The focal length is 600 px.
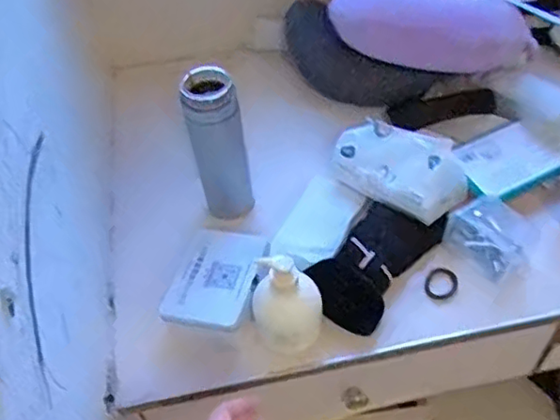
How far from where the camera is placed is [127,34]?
106.6cm

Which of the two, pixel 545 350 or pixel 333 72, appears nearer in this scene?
pixel 545 350

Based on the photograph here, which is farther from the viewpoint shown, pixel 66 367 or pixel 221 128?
pixel 221 128

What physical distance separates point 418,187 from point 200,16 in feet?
1.987

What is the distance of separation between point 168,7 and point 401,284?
672 mm

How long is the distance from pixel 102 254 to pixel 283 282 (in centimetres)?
25.5

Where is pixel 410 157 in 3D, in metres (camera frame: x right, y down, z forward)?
(0.167, -0.067, 0.763)

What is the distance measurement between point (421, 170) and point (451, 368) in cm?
28.9

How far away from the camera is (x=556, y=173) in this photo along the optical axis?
79.2 cm

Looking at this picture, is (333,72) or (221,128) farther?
(333,72)

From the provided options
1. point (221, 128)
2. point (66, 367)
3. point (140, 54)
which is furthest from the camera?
point (140, 54)

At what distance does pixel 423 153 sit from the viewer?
0.756 m

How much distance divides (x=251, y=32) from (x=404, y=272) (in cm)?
51.7

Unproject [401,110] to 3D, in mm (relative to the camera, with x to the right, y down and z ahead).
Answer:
(192, -157, 941)

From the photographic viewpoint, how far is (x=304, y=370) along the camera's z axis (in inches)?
26.61

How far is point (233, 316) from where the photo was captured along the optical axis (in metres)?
0.668

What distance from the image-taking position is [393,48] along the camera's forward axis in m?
0.908

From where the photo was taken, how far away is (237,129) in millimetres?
719

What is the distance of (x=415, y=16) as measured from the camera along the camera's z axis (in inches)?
35.21

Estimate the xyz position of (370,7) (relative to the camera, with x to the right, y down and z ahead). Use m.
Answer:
(0.135, -0.300, 0.890)

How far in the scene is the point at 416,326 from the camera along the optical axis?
71.5 centimetres

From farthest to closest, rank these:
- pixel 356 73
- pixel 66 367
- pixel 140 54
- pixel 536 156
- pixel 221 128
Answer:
pixel 140 54 > pixel 356 73 > pixel 536 156 > pixel 221 128 > pixel 66 367
